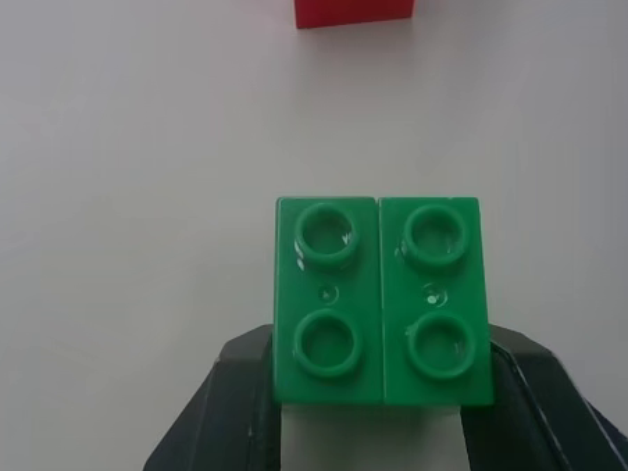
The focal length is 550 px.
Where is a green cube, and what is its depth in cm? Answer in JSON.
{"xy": [327, 321], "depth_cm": 8.1}
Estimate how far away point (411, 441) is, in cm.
9.9
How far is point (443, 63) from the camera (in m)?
0.137
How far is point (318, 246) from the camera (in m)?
0.086
